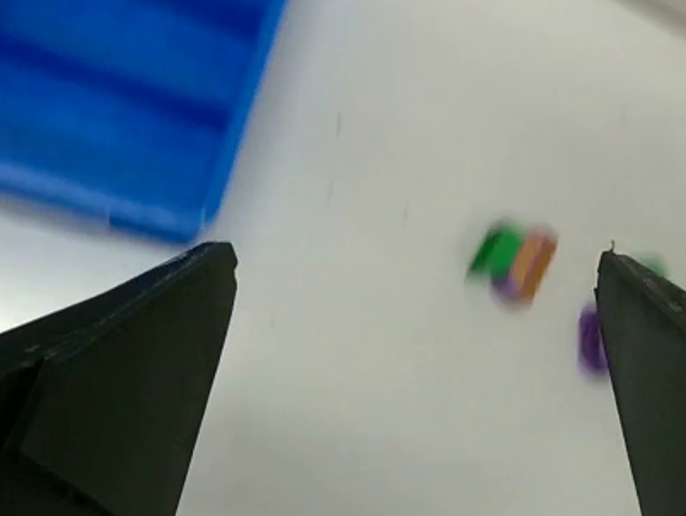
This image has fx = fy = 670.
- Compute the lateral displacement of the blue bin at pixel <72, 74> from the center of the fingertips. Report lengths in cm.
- Left 24.5cm.
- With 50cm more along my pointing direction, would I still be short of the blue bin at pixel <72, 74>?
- No.
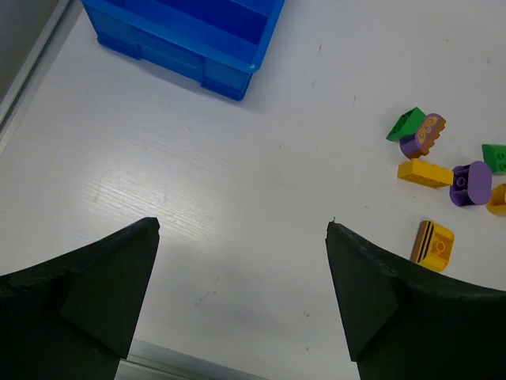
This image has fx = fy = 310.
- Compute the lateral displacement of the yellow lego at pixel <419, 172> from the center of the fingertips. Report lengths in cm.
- Right 22.4cm.
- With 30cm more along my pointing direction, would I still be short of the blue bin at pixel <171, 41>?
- No.
